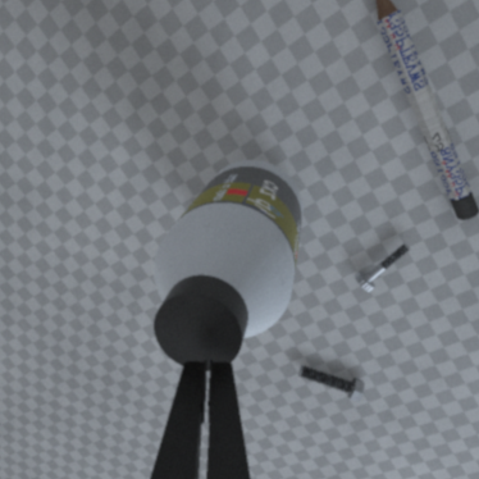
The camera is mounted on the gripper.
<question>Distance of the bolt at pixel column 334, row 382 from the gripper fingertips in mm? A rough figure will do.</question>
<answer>167</answer>
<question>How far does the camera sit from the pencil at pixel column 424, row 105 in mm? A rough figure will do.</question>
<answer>219</answer>
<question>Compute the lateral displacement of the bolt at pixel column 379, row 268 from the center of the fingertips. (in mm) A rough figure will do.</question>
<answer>88 right</answer>
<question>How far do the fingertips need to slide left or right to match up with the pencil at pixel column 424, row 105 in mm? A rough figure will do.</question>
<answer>95 right</answer>
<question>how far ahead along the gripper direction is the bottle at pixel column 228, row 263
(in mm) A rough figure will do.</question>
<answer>31</answer>
